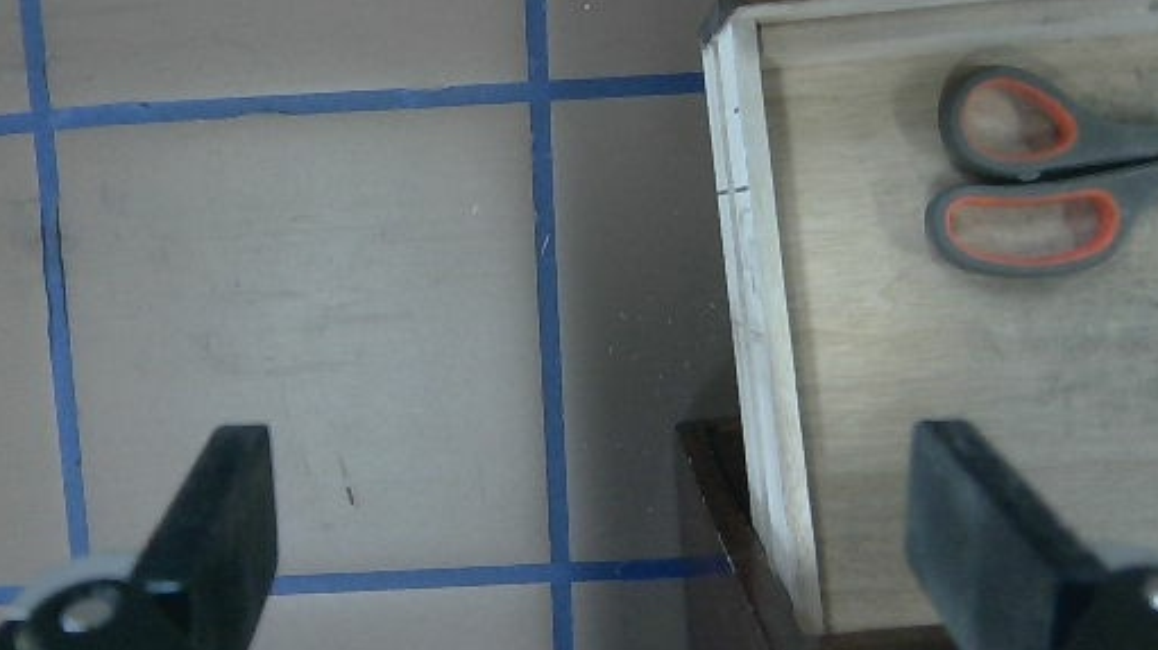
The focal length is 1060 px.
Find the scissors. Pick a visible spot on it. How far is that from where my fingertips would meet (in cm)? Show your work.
Where the fingertips would meet: at (590, 433), depth ≈ 15.9 cm
Scissors: at (1073, 173), depth ≈ 39.0 cm
Ahead = object depth - fingertip depth = 39.0 - 15.9 = 23.1 cm
Right of the fingertips ≈ 19.5 cm
Down from the fingertips ≈ -4.0 cm
Total distance = √(ahead² + right² + down²) = √(23.1² + 19.5² + (-4.0)²) = 30.5 cm
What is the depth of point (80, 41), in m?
0.506
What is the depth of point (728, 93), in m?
0.365
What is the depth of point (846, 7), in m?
0.345
